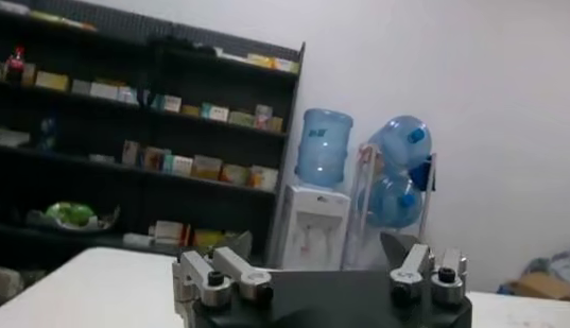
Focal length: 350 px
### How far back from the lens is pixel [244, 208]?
206 centimetres, roughly.

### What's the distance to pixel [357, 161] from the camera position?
Close to 211 centimetres.

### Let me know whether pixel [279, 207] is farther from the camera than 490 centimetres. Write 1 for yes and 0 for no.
0

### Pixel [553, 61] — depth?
225 centimetres.

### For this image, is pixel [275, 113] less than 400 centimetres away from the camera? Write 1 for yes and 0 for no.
1

